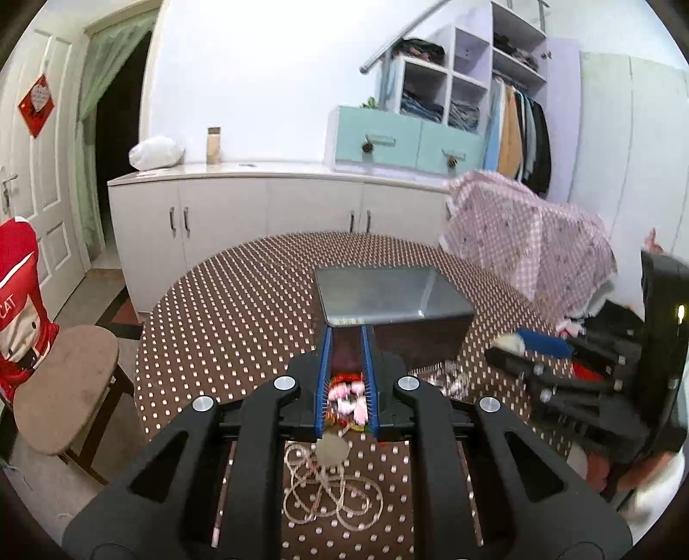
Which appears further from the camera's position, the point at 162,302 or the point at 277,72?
the point at 277,72

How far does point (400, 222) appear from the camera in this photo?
3.655 ft

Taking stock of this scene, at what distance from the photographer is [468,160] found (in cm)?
112.0

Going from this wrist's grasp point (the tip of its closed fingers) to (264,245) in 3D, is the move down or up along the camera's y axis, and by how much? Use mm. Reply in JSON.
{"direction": "up", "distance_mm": 73}

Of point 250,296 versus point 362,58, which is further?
point 362,58

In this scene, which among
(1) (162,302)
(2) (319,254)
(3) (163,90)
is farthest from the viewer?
(3) (163,90)

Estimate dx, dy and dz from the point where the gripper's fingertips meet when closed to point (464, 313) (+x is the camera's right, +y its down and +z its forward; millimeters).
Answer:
(105, 7, 87)

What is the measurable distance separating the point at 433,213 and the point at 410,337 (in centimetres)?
101.0

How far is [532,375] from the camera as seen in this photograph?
126mm

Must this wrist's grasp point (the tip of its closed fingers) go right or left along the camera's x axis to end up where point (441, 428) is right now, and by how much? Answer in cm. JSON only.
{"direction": "right", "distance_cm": 2.5}

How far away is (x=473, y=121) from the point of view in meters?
1.101

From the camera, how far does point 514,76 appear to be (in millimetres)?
1070

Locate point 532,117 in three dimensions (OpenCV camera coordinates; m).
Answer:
(0.994, -0.798, 0.999)

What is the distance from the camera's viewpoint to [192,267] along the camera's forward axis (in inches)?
40.46

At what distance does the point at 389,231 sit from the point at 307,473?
3.436ft

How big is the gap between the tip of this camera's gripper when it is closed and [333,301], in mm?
160

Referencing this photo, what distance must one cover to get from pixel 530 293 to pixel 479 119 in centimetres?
91.0

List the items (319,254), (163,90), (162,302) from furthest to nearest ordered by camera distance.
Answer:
(163,90) > (319,254) > (162,302)

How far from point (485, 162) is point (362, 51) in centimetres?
90.0

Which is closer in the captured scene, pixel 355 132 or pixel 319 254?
pixel 319 254

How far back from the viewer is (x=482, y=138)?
1079 mm

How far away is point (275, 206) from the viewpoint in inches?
39.00

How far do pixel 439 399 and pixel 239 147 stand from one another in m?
1.500

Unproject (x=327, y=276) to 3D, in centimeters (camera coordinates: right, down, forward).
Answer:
(-2.0, 1.1, 27.4)

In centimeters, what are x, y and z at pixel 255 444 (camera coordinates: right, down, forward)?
(-2.2, 4.2, 5.0)

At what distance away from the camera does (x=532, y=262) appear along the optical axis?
2.375 feet

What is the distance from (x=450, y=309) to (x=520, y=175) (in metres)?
1.265
